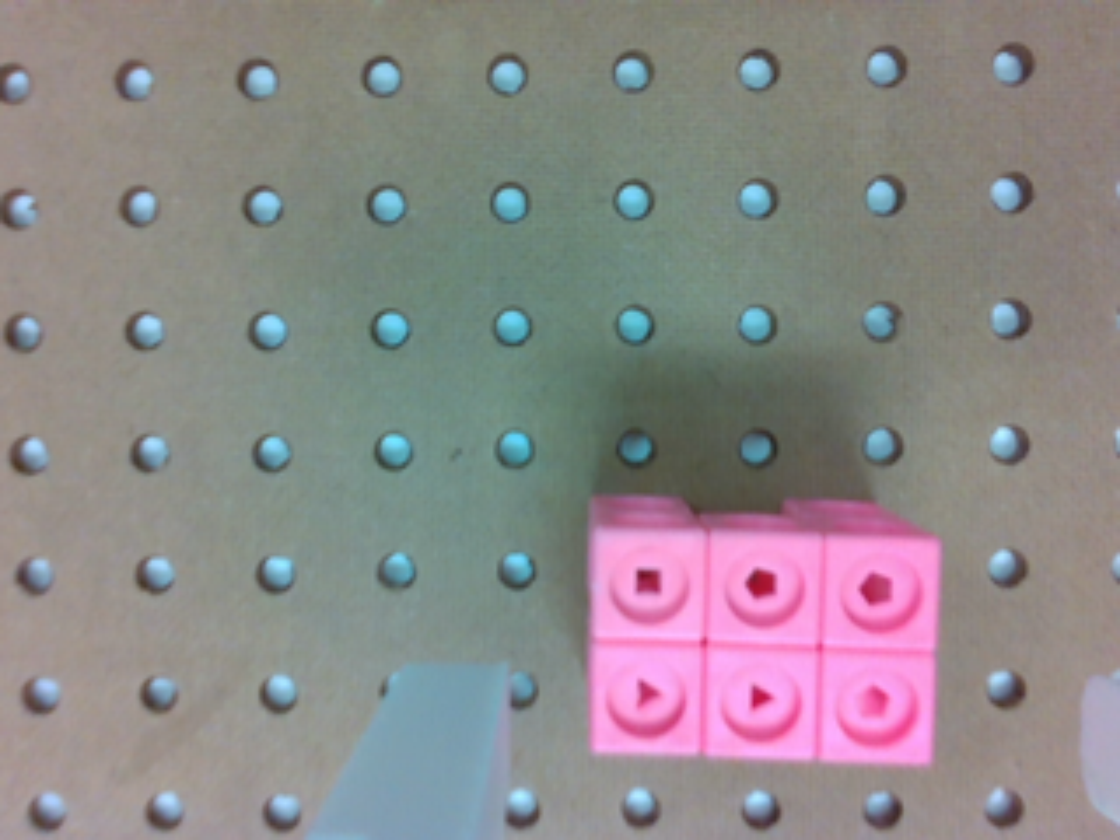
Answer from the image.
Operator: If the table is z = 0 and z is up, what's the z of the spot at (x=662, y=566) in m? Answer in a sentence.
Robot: Its height is 0.038 metres.
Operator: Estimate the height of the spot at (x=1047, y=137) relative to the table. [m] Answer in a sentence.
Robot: It's 0.000 metres up.
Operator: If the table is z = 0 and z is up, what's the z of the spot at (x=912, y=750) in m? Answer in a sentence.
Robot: It's 0.039 metres up.
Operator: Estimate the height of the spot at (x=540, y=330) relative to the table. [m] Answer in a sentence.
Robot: It's 0.000 metres up.
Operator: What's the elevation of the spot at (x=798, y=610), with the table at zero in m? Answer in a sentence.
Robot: Its height is 0.039 metres.
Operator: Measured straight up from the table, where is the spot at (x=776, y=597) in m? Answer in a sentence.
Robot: Its height is 0.037 metres.
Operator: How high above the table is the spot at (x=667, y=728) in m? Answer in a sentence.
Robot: Its height is 0.039 metres.
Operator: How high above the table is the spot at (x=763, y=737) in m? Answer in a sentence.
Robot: It's 0.039 metres up.
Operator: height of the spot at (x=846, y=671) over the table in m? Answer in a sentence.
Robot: It's 0.039 metres up.
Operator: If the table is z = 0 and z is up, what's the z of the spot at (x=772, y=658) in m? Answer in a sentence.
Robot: It's 0.039 metres up.
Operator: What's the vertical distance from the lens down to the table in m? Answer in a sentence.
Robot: The camera is at 0.221 metres.
